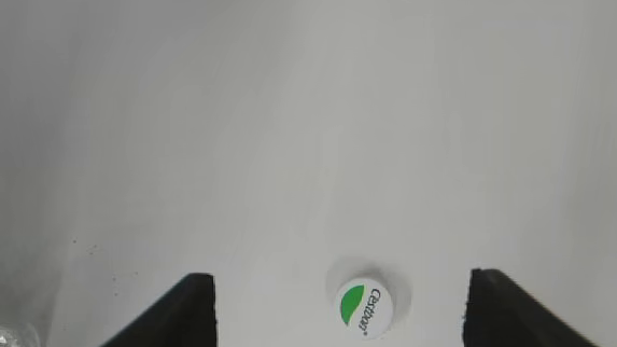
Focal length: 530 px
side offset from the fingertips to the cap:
right 1.2 centimetres
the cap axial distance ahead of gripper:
11.2 centimetres
